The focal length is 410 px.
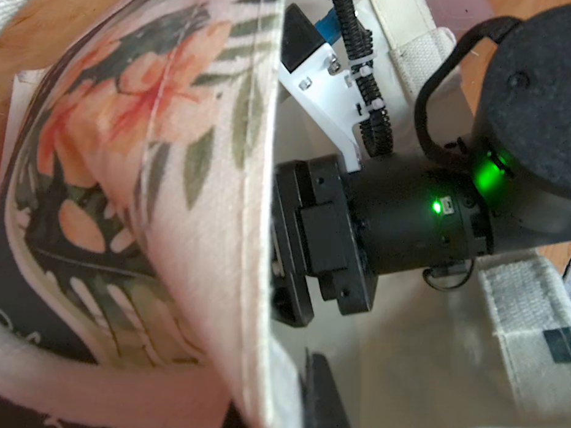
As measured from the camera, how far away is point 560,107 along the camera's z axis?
0.126 m

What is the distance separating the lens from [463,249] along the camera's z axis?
174mm

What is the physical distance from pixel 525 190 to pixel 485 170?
15 millimetres

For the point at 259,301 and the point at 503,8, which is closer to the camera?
the point at 259,301

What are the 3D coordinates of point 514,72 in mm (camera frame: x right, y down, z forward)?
(75, -44, 131)

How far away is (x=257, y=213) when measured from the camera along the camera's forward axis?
73 mm

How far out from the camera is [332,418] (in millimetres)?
82

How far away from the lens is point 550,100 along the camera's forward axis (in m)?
0.127

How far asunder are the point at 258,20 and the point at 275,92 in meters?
0.018

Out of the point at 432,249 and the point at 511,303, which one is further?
the point at 511,303

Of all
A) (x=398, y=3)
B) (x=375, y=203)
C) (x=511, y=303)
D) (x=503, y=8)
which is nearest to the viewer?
(x=375, y=203)

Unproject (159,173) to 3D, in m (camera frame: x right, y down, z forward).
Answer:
(-0.025, -0.008, 0.081)

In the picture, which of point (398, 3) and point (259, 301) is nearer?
point (259, 301)

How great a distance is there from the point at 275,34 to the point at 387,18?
20.1cm

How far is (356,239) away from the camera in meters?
0.170

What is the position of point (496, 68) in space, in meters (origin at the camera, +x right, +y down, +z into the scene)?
(0.071, -0.046, 0.133)

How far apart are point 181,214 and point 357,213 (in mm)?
110

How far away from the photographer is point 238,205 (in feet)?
0.241

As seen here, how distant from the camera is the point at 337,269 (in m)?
0.168

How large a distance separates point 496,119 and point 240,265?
102 millimetres

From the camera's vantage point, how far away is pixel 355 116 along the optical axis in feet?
0.694

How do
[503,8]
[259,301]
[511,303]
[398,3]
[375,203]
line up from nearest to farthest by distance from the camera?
[259,301] → [375,203] → [511,303] → [398,3] → [503,8]
